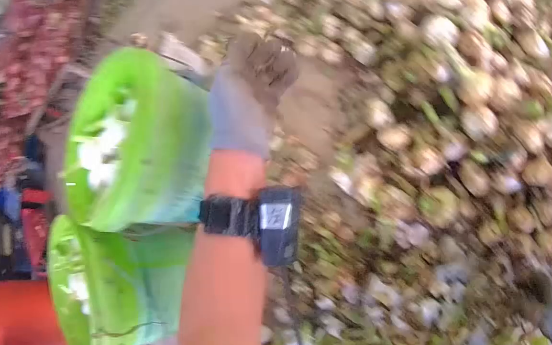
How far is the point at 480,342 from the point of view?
1.014ft

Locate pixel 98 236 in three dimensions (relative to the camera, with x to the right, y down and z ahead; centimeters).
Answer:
(-31.8, 9.9, 43.9)

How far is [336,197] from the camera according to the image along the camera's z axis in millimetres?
565

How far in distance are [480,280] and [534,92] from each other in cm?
32.9

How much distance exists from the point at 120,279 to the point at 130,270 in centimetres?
3.7

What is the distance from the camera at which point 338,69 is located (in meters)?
0.603

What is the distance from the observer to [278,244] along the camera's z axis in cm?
24.7

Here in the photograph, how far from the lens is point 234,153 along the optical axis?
27.5cm

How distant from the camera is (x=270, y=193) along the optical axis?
0.253 m

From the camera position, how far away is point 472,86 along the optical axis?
338mm

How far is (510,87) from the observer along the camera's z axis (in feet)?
1.046

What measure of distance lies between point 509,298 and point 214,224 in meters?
0.454

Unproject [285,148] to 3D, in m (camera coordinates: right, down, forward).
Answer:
(0.021, -0.053, 0.633)

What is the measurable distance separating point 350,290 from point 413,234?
0.150 metres

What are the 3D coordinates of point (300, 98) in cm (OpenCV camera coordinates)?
(5.2, -17.1, 65.9)

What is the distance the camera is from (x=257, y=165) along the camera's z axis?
10.96 inches

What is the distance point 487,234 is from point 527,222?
0.071m
